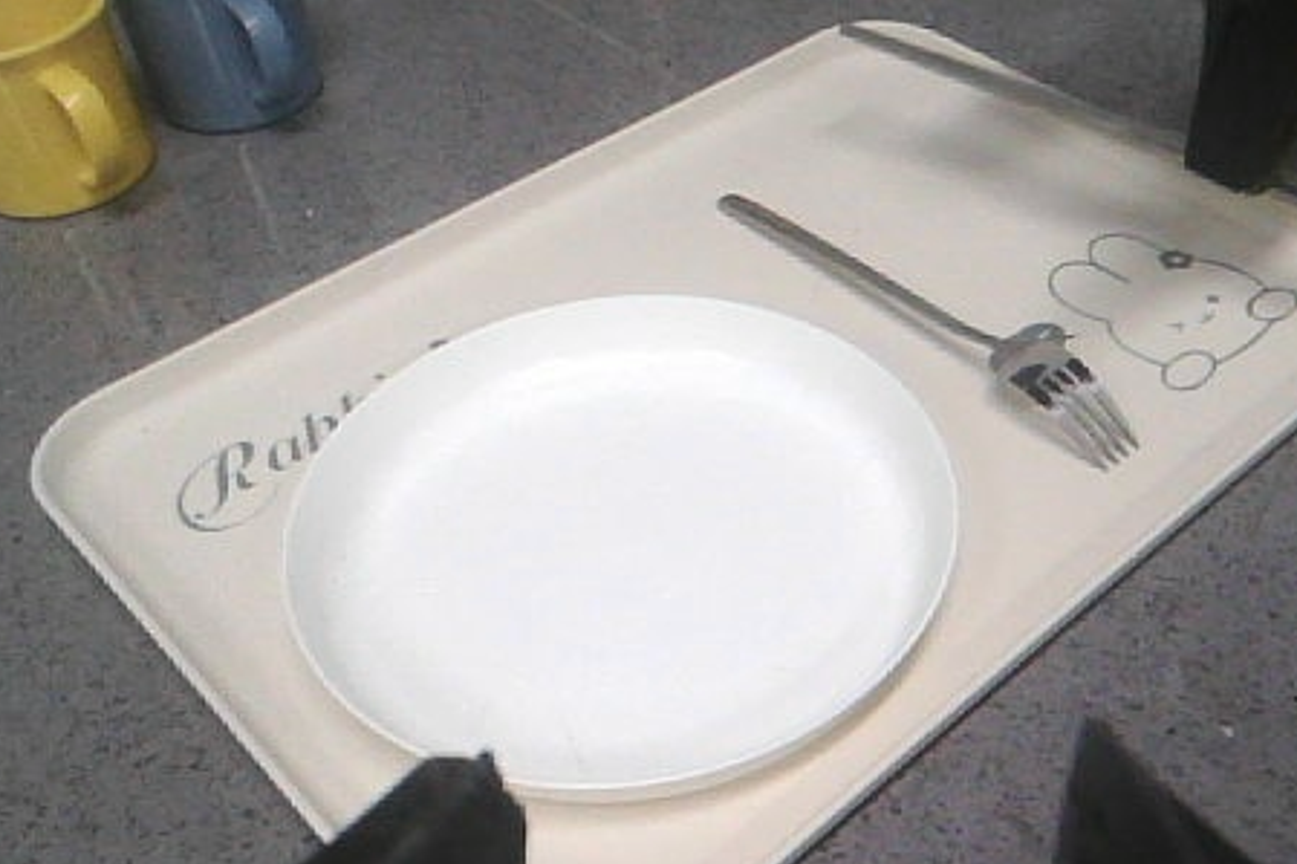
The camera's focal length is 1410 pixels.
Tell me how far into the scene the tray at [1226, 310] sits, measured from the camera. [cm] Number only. 47.0
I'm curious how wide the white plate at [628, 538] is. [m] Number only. 0.181
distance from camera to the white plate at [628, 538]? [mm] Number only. 404
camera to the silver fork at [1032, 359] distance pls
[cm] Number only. 43.9
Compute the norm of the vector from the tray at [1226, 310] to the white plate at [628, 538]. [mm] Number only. 216
